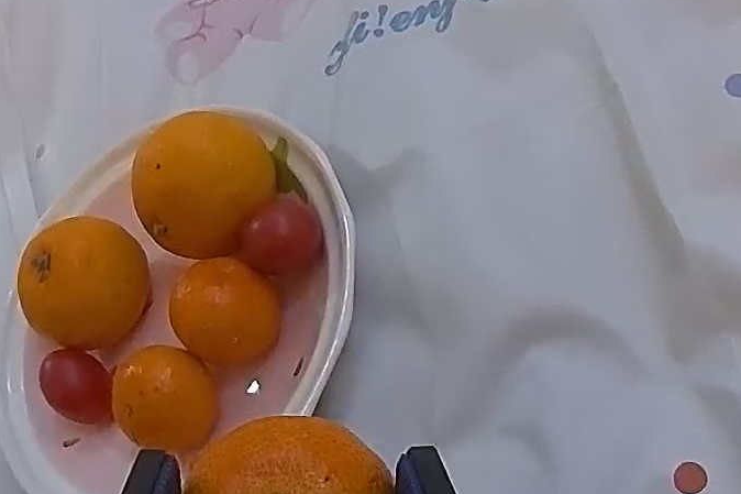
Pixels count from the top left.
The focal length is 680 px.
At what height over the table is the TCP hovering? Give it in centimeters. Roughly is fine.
10 centimeters.
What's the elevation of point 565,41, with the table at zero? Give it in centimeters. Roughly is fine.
0 centimeters.
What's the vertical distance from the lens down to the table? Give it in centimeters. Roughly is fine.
21 centimeters.
